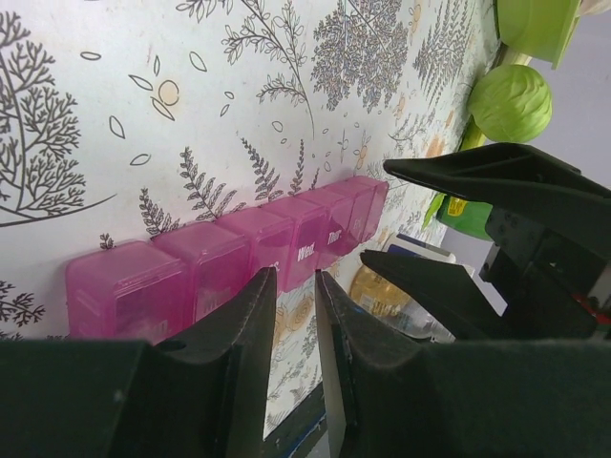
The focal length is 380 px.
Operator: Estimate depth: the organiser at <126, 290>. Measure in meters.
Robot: About 0.096 m.
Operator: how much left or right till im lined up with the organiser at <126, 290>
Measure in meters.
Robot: 0.043 m to the left.
